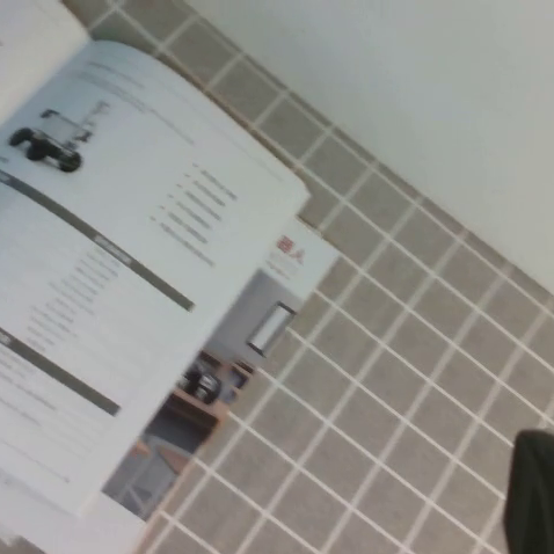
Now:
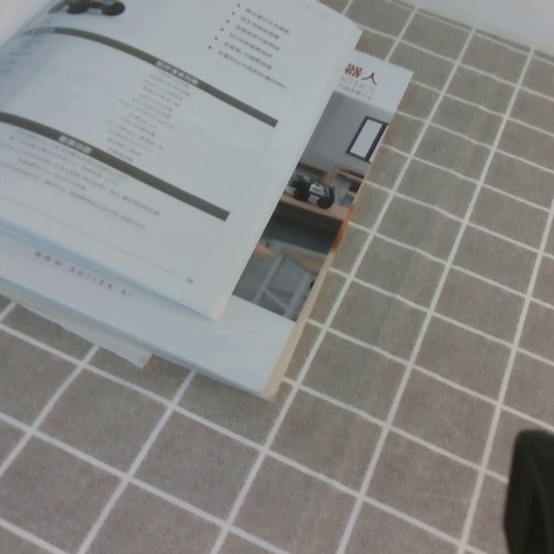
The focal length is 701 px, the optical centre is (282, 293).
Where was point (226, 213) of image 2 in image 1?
[117, 408]
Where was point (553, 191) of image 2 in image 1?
[414, 398]
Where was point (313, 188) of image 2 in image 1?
[204, 381]
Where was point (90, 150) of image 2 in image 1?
[9, 339]
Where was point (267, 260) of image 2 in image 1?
[141, 456]
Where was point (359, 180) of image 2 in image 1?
[248, 374]
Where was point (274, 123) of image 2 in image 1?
[189, 307]
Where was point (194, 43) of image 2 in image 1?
[133, 210]
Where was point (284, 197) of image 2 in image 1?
[176, 389]
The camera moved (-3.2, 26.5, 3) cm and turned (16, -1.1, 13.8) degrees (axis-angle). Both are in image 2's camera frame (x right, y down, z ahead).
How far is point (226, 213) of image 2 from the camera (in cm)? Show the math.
Same point in image 1: (117, 408)
Lens distortion: small
Without the rotation = (117, 408) rotated by (-16, 1.1, -13.8) degrees = (176, 661)
Disparity in y = 661 - 213 = 448 px
Pixels from centre = 661 - 293 = 368 px
Depth = (focal length * move down - pixels from centre * move ahead) / disparity = (701 * 26.5 - 368 * 3) / 448 = (18576.5 - 1104) / 448 = 17472.5 / 448 = 39.0 cm
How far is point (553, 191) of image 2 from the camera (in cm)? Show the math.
Same point in image 1: (414, 398)
Lens distortion: small
Without the rotation = (414, 398) rotated by (-16, 1.1, -13.8) degrees = (487, 571)
Disparity in y = 571 - 191 = 380 px
Pixels from centre = 571 - 293 = 278 px
Depth = (focal length * move down - pixels from centre * move ahead) / disparity = (701 * 26.5 - 278 * 3) / 380 = (18576.5 - 834) / 380 = 17742.5 / 380 = 46.7 cm
